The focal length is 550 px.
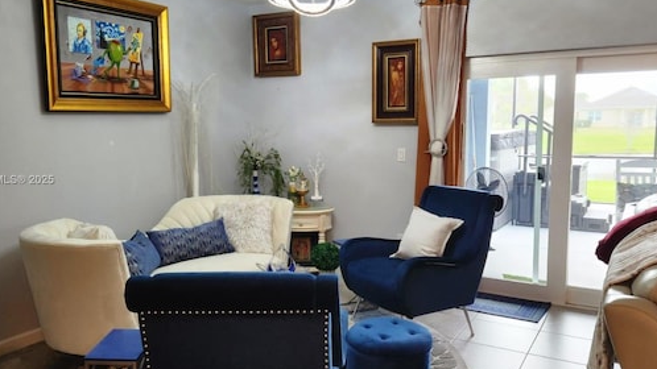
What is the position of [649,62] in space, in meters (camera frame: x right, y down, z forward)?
(2.19, -0.84, 3.86)

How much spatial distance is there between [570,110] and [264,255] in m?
2.49

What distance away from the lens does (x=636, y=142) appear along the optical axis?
13.2 feet

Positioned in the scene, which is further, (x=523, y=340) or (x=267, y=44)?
(x=267, y=44)

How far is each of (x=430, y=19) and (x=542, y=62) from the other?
2.94 feet

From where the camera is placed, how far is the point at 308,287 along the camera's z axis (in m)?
1.81

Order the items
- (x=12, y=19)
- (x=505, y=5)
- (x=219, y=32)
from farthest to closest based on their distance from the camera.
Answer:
(x=219, y=32)
(x=505, y=5)
(x=12, y=19)

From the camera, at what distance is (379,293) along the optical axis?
3.48m

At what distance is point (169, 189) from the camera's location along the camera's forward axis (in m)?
4.57

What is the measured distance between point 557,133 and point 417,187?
1116mm

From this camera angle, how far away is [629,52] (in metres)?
3.87

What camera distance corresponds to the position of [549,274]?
432 centimetres

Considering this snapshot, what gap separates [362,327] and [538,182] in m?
2.15

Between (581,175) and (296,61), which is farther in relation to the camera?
(296,61)

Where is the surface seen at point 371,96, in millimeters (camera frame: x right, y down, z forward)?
(369, -761, 4805)

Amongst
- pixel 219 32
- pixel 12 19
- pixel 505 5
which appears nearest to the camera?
pixel 12 19

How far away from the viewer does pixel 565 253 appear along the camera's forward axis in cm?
425

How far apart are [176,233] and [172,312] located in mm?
2076

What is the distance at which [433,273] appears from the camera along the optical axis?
11.2 feet

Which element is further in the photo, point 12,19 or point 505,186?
point 505,186

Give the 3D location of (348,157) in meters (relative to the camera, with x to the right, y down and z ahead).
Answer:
(0.18, -0.24, 4.99)

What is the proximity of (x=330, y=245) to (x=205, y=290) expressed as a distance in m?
1.91

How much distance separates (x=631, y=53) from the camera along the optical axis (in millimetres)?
3886
